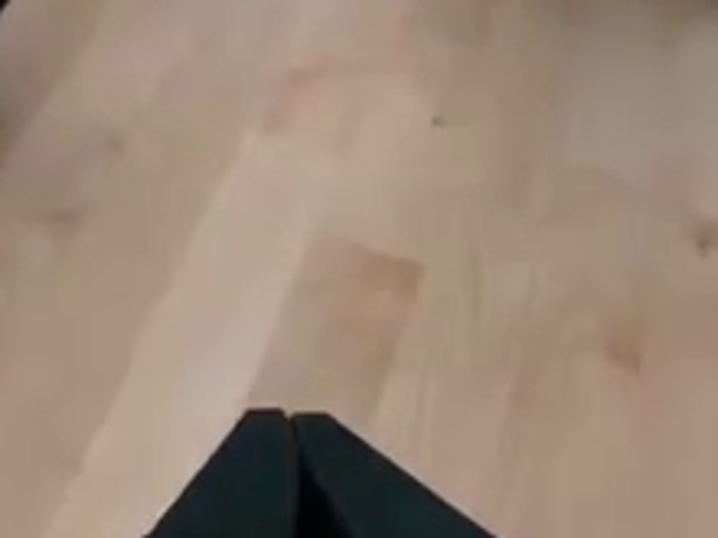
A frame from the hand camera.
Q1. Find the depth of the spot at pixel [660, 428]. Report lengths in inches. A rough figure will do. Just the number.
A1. 16

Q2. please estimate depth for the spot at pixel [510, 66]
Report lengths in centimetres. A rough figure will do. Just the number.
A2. 55

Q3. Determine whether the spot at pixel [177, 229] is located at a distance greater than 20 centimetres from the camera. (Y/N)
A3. Y

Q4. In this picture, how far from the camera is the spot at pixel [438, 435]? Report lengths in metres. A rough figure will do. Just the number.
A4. 0.40

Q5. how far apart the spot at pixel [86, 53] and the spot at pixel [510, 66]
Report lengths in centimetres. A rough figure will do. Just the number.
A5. 21

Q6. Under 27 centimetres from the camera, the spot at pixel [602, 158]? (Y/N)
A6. N

